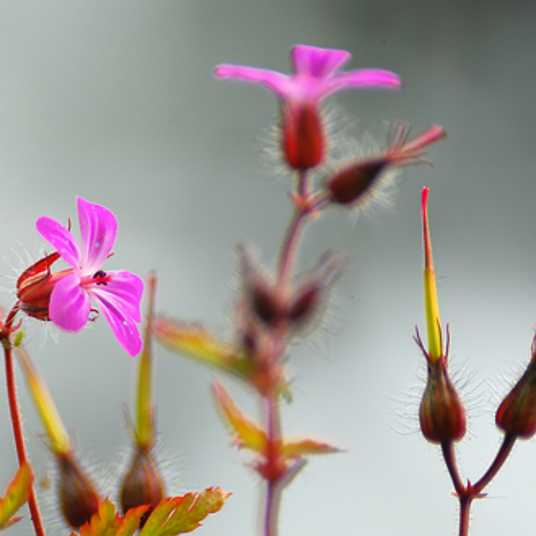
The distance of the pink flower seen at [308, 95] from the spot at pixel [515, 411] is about 3.1 cm.
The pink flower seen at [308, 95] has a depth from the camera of 8.0 cm.
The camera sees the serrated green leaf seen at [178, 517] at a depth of 8.2 cm.
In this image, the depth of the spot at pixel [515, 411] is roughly 8.0 cm.
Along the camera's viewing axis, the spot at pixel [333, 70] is 8.0 cm out.
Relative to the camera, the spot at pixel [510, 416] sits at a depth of 8.1 cm.
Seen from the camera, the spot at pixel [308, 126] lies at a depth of 8.1 cm.
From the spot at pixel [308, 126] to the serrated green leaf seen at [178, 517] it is 3.5 cm.
